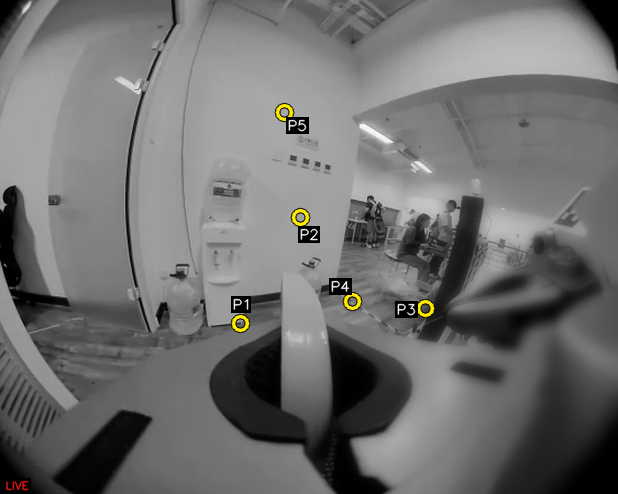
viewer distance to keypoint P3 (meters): 1.70
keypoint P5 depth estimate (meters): 1.20
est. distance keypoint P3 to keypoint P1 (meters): 2.03
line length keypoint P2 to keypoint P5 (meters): 0.99
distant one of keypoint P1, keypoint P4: keypoint P4
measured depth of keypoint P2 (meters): 1.60
